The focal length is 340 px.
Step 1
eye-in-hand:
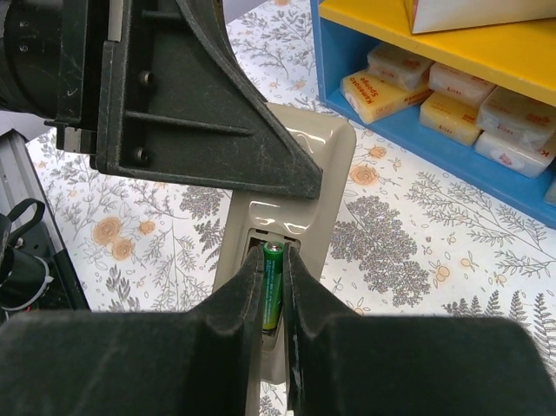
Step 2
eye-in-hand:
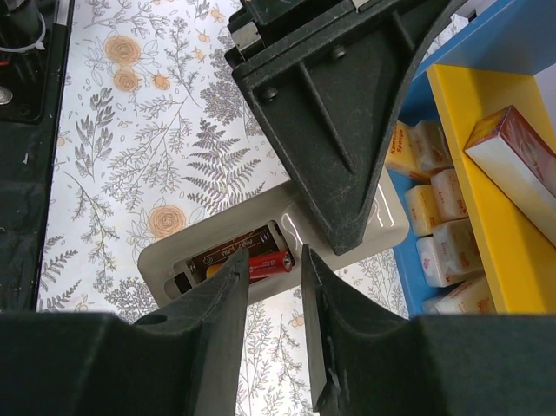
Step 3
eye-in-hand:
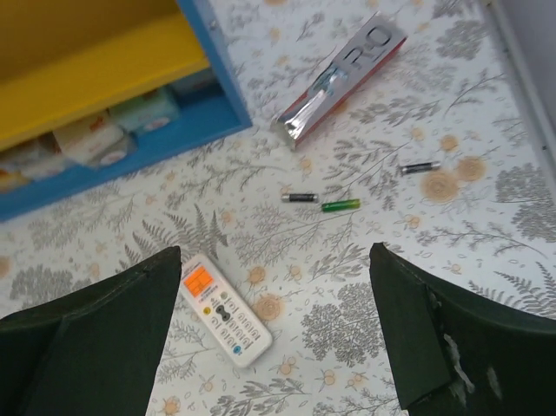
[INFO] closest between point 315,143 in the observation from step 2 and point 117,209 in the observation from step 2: point 315,143 in the observation from step 2
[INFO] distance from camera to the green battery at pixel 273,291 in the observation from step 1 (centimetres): 14.6
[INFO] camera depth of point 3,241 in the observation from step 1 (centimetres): 33.1
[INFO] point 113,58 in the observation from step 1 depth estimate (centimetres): 12.2
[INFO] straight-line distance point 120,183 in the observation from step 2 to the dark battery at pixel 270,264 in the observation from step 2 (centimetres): 27.5
